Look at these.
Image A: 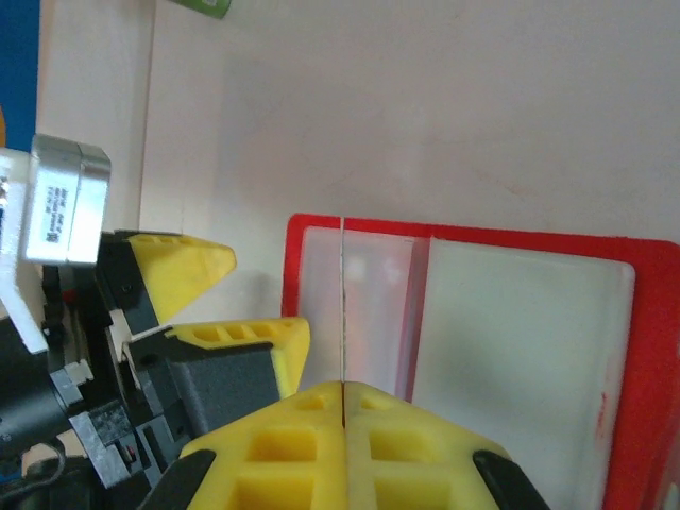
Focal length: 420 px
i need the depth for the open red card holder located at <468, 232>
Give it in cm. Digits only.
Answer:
16.0
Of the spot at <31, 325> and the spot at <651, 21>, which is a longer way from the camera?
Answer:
spot at <31, 325>
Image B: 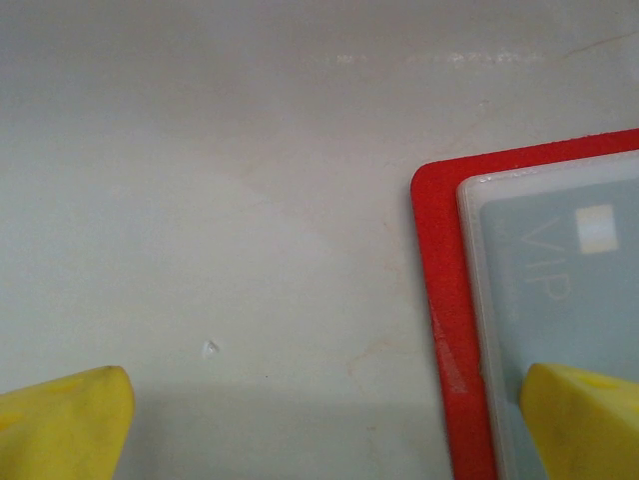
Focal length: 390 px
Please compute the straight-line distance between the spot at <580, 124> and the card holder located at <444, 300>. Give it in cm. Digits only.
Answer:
5.9
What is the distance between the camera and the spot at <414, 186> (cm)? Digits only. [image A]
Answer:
18.4
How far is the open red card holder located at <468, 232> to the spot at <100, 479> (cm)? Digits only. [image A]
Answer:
17.1
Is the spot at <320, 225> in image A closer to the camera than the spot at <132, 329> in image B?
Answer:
No
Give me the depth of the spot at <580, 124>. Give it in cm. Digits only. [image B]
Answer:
10.3
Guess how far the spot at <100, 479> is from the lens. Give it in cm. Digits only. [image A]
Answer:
15.9
